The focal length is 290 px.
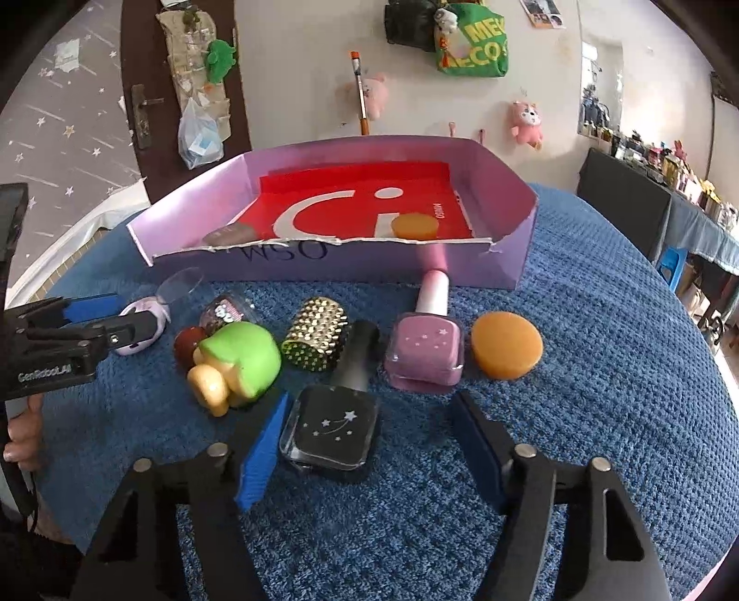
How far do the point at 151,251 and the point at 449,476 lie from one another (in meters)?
0.291

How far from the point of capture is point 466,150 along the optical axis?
290 mm

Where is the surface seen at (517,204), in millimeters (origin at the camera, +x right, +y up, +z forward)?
(101, 79, 163)

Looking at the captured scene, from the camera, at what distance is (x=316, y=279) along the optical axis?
19.2 centimetres

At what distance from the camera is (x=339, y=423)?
100 mm

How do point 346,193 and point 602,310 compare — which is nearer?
point 602,310

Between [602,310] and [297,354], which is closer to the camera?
[297,354]

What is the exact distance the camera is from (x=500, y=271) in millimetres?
165

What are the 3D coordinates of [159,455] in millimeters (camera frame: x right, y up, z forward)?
(-109, -70, 104)

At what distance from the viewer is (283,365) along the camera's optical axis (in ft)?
0.473

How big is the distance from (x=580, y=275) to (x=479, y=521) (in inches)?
8.13

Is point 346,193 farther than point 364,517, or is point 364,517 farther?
point 346,193

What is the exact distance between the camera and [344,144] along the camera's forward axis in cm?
30.8

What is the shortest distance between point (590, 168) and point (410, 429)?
1.630 meters

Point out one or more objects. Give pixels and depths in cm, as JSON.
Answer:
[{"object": "pink square nail-polish bottle", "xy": [425, 354], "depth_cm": 12.2}, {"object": "gold studded cylinder", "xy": [315, 341], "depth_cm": 12.9}, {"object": "dark red ball", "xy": [187, 345], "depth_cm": 13.2}]

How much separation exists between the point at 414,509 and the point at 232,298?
139 mm

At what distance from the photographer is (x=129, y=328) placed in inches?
5.01

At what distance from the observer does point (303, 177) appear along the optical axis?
1.090 feet
